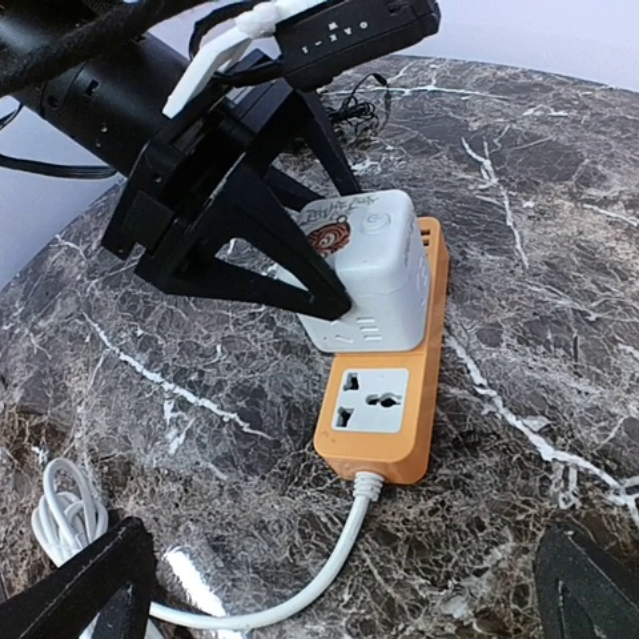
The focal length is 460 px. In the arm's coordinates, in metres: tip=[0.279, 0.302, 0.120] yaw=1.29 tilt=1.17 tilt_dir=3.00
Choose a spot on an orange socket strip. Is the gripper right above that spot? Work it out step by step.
Orange socket strip: at (398, 455)
Going straight down, the gripper lands at: (424, 595)
Error right in the picture ≈ -0.002 m
Error up in the picture ≈ 0.058 m
Picture right, in the arm's axes = (cos(yaw), sin(yaw)) = (cos(1.29), sin(1.29)) = (0.277, 0.961)
Picture up, in the arm's axes = (-sin(yaw), cos(yaw)) = (-0.961, 0.277)
Move = error right · picture right + error up · picture up = -0.002 · (0.277, 0.961) + 0.058 · (-0.961, 0.277) = (-0.056, 0.014) m
Goal = tip + move = (0.279, 0.302) + (-0.056, 0.014) = (0.223, 0.316) m
Distance to move = √((-0.056)² + 0.014²) = 0.058 m
Lined up (within 0.02 m)? 0.058 ≥ 0.02, so no
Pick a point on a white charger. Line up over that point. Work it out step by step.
White charger: at (365, 233)
Going straight down, the gripper lands at: (424, 595)
Error right in the picture ≈ 0.002 m
Error up in the picture ≈ 0.131 m
Picture right, in the arm's axes = (cos(yaw), sin(yaw)) = (cos(1.29), sin(1.29)) = (0.277, 0.961)
Picture up, in the arm's axes = (-sin(yaw), cos(yaw)) = (-0.961, 0.277)
Move = error right · picture right + error up · picture up = 0.002 · (0.277, 0.961) + 0.131 · (-0.961, 0.277) = (-0.125, 0.038) m
Goal = tip + move = (0.279, 0.302) + (-0.125, 0.038) = (0.154, 0.340) m
Distance to move = √((-0.125)² + 0.038²) = 0.131 m
Lined up already (within 0.02 m)? 0.131 ≥ 0.02, so no
